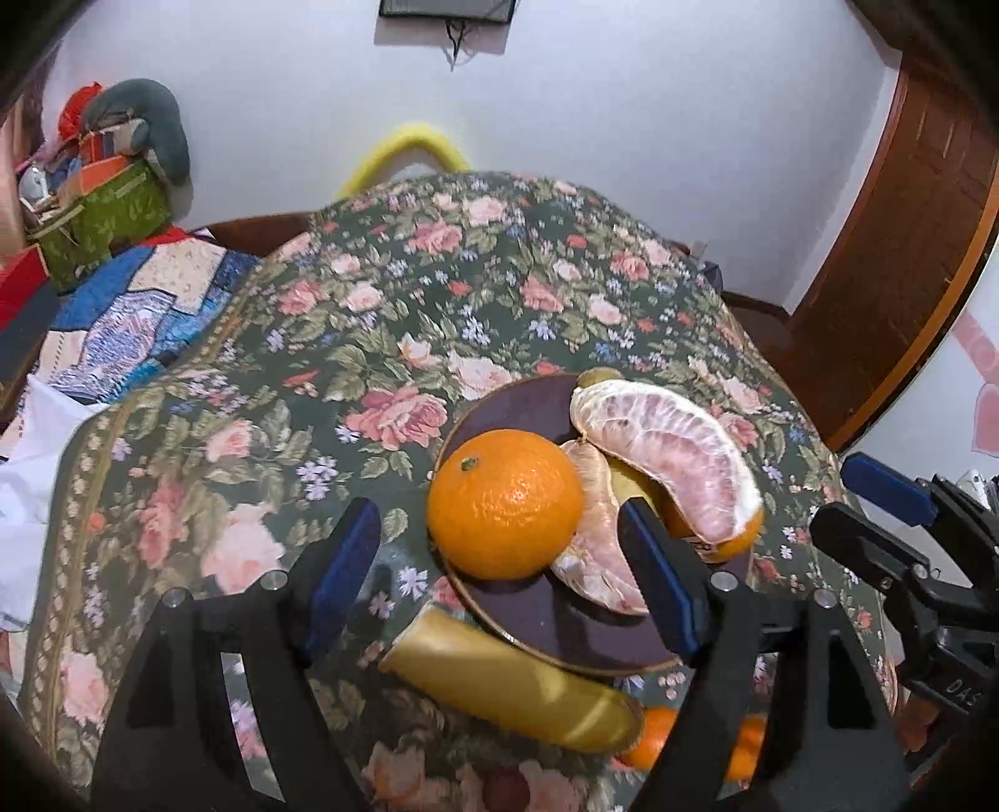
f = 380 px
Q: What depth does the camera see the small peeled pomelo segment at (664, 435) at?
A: 18.0 cm
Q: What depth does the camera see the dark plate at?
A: 16.0 cm
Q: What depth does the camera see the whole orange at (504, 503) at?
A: 13.6 cm
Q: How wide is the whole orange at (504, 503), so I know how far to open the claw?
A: 6.0 cm
